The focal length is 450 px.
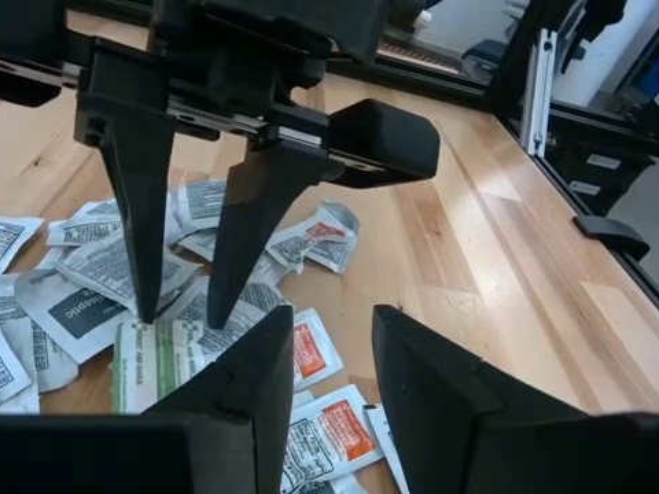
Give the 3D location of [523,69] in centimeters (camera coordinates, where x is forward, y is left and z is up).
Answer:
(55.2, -23.2, 21.4)

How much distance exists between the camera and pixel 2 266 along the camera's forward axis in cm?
18.9

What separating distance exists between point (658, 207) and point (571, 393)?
9.036 feet

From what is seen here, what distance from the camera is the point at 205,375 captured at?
0.068m

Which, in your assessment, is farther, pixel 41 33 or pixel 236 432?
pixel 41 33

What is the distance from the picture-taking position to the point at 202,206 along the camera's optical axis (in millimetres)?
250

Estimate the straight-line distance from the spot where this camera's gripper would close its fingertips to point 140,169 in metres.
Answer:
0.090

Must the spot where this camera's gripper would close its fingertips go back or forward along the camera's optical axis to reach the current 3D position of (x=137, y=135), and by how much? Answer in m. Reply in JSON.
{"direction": "forward", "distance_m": 0.037}

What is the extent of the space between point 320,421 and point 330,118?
0.123 meters

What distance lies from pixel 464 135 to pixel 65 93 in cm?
39.3

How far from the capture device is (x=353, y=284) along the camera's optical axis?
0.824 feet

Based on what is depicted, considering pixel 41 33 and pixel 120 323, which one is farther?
pixel 120 323

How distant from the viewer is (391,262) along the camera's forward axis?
10.95 inches

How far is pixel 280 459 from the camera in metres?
0.081

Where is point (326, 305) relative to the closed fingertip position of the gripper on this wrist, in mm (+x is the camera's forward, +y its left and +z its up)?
(122, 4, -10)

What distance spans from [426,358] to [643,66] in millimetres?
4581

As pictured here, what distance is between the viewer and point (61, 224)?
0.706ft

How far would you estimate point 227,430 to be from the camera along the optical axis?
0.141ft

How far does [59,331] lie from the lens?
0.547 ft

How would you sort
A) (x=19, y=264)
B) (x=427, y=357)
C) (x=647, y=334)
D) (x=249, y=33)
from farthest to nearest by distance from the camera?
(x=647, y=334)
(x=19, y=264)
(x=249, y=33)
(x=427, y=357)

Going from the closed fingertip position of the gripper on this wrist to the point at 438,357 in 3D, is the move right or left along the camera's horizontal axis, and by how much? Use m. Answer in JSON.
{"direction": "right", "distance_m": 0.017}

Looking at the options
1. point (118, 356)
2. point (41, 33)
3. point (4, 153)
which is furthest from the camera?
point (4, 153)

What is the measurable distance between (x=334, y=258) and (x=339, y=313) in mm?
41

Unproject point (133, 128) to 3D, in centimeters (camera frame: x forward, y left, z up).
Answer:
(14.6, 6.6, 4.0)

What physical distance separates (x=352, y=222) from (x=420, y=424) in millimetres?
215

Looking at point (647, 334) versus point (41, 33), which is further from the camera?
point (647, 334)

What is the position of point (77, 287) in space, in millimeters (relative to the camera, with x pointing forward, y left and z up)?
(181, 108, -17)
